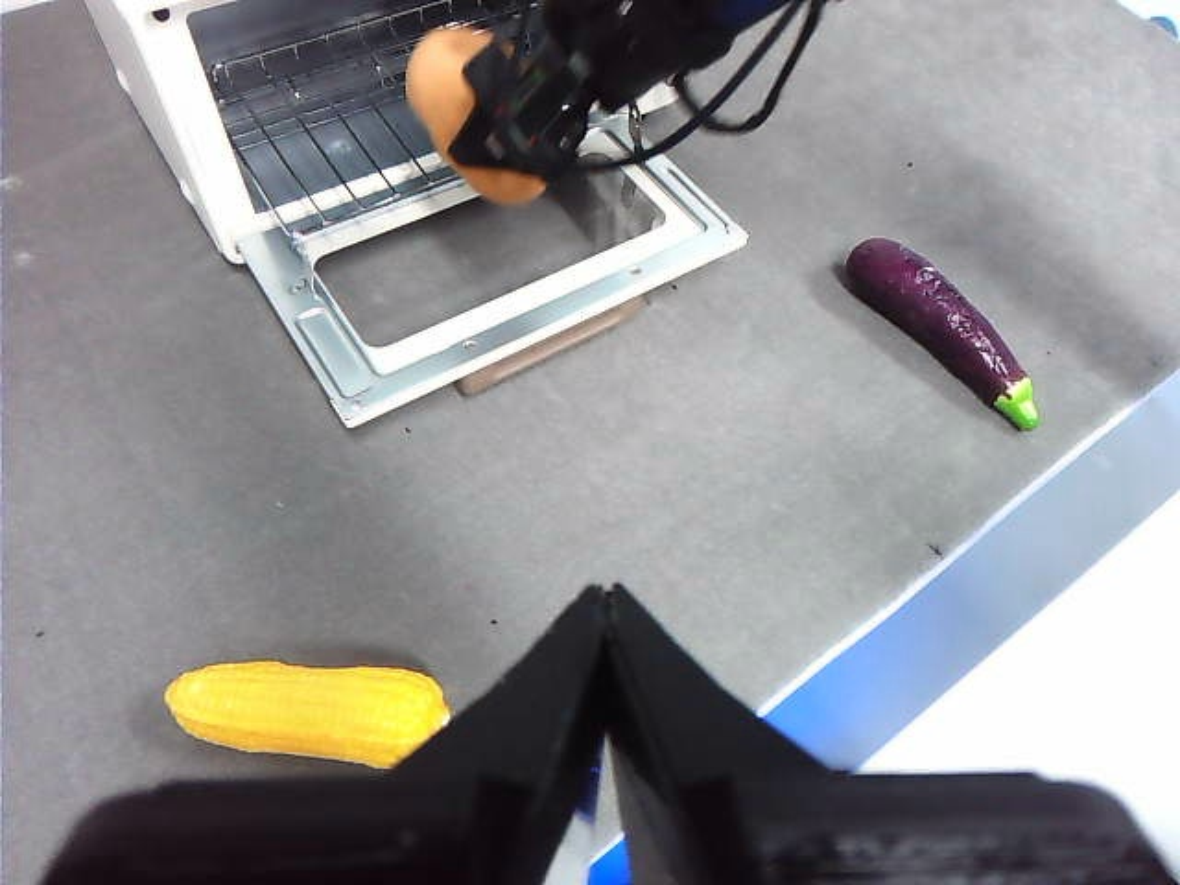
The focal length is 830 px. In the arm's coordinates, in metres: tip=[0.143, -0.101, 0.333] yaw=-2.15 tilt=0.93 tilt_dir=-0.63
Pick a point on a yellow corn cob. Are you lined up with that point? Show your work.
Yellow corn cob: at (354, 714)
Going straight down, the gripper lands at: (556, 882)
Offset right in the image ≈ -0.098 m
Offset up in the image ≈ 0.066 m
Image right, in the arm's axes = (cos(yaw), sin(yaw)) = (cos(-2.15), sin(-2.15)) = (-0.547, -0.837)
Image up, in the arm's axes = (-sin(yaw), cos(yaw)) = (0.837, -0.547)
Move = offset right × image right + offset up × image up = -0.098 × (-0.547, -0.837) + 0.066 × (0.837, -0.547) = (0.109, 0.046) m
New position = tip + move = (0.143, -0.101) + (0.109, 0.046) = (0.252, -0.055) m
Length of the move = √(0.109² + 0.046²) = 0.118 m
Lined up (within 0.02 m)? 0.118 ≥ 0.02, so no
